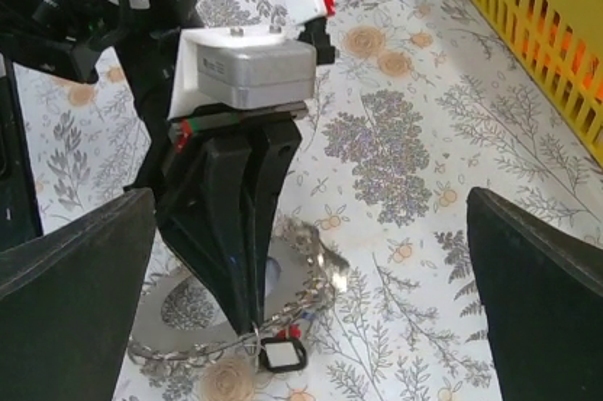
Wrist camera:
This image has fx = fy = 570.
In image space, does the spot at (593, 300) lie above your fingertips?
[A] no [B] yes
A
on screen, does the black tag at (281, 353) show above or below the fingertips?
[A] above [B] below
B
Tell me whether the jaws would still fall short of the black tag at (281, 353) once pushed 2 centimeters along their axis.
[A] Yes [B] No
A
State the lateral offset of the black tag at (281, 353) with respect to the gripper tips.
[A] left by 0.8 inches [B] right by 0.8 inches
A
